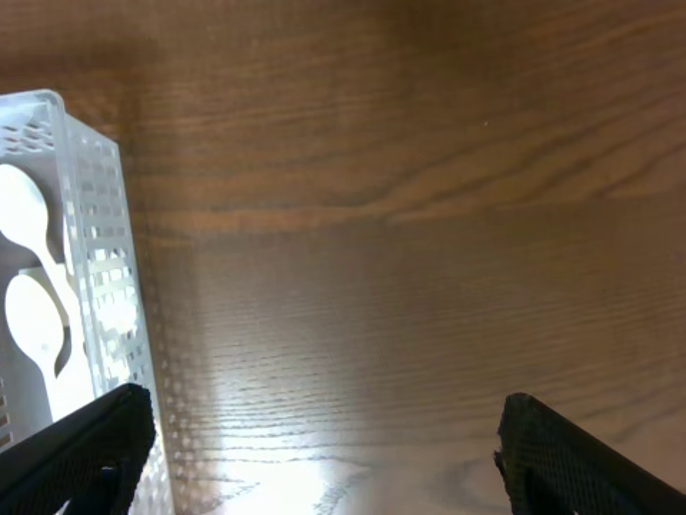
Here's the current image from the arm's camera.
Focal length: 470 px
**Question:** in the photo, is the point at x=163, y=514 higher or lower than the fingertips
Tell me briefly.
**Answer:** The point at x=163, y=514 is lower in the photo.

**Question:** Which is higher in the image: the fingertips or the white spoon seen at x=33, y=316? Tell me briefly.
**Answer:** The white spoon seen at x=33, y=316 is higher in the image.

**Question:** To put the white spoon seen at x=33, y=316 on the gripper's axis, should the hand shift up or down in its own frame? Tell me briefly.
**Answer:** Move the gripper down.

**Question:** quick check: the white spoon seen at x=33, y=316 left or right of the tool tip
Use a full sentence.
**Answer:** The white spoon seen at x=33, y=316 is positioned to the gripper's left.

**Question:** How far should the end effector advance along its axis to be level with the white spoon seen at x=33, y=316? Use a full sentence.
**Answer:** Depth-wise, along the approach, the white spoon seen at x=33, y=316 lies in front of the fingers by 19.9 cm.

